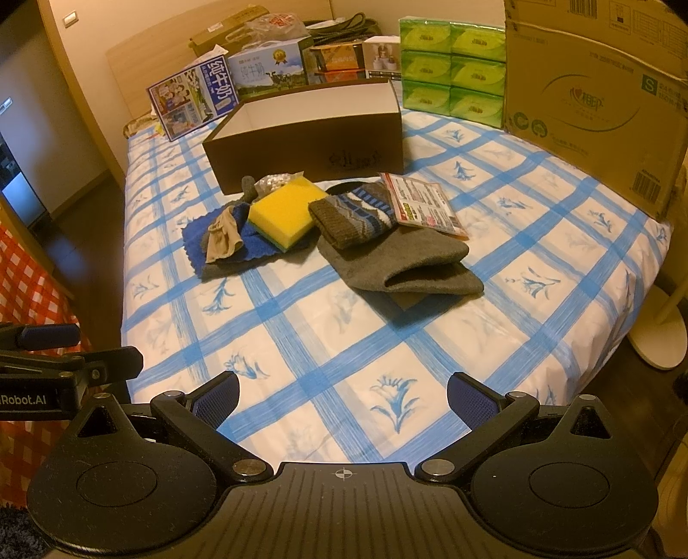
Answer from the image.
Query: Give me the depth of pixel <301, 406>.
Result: Approx. 30.2 centimetres.
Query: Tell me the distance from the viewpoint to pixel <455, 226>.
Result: Approx. 41.3 centimetres.
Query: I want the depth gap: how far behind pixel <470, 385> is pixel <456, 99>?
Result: Approx. 51.4 centimetres.
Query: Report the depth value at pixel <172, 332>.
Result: Approx. 38.3 centimetres.
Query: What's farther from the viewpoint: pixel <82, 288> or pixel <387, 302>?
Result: Pixel <82, 288>.
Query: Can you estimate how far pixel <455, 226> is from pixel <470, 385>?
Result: Approx. 34.4 centimetres.
